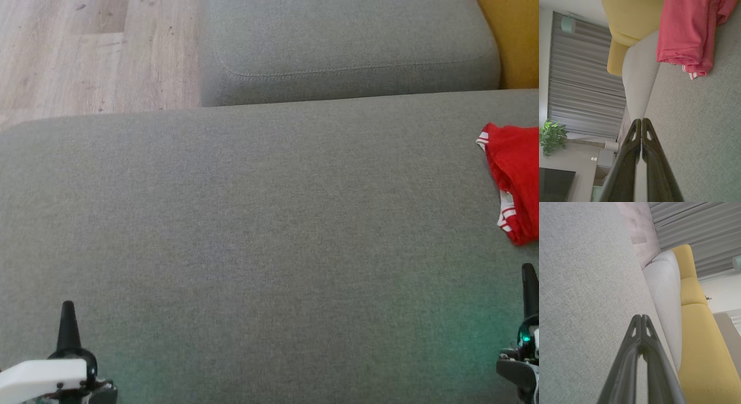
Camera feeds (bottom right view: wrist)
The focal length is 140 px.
Is the yellow seat at (702, 348) more in the foreground than the grey curtain at (705, 230)?
a) No
b) Yes
b
Is the spot at pixel (733, 378) more in the foreground than the spot at pixel (699, 336)?
a) Yes
b) No
a
Is the spot at pixel (663, 244) more in the foreground than the spot at pixel (547, 236)?
a) Yes
b) No
b
Is the spot at pixel (570, 229) more in the foreground than the spot at pixel (702, 235)?
a) No
b) Yes
b
For this image, determine the depth of the spot at pixel (716, 250).
a) 6134 mm
b) 1695 mm
c) 891 mm
d) 3224 mm
d
Estimate, in the real 3D scene, the distance from the grey curtain at (705, 230) to the yellow seat at (702, 348).
a) 3083 mm
b) 2163 mm
a
